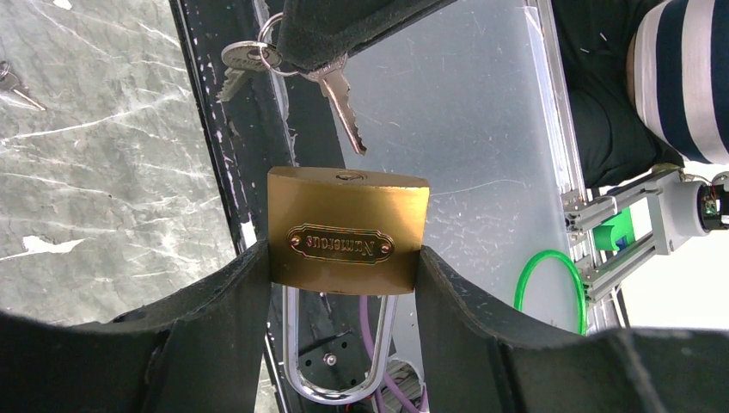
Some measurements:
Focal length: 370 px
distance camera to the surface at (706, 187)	0.72 m
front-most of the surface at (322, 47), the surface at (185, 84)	The surface at (322, 47)
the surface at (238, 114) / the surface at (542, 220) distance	0.47 m
